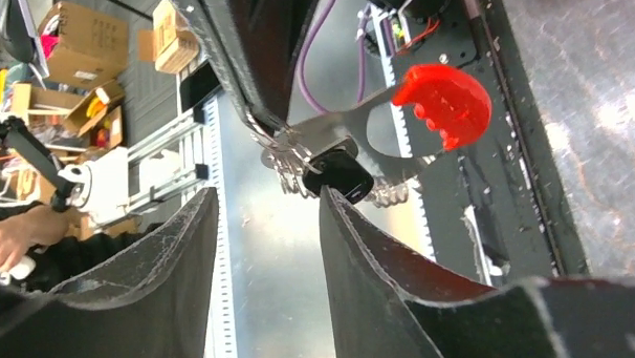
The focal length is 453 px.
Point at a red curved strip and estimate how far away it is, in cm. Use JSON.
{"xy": [447, 101], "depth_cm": 16.2}
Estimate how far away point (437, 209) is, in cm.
50.2
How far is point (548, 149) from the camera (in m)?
0.44
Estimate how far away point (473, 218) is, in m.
0.47
